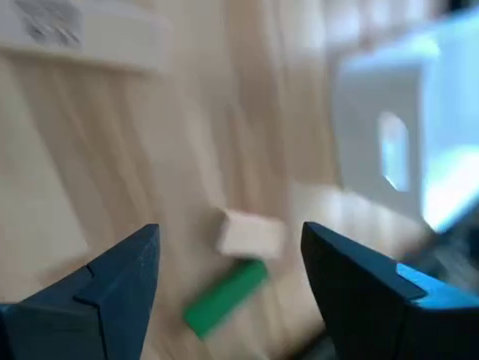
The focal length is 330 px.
(1) How far does the green bar extend at its longest? No need to be exact.
Solution: 79mm
(2) Is the tan block's width bigger than 49mm? True or false?
Solution: false
(3) Based on this photo, what's the distance between the green bar at (224, 293) and the white bin at (438, 130)? No need to be exact.
Solution: 313mm
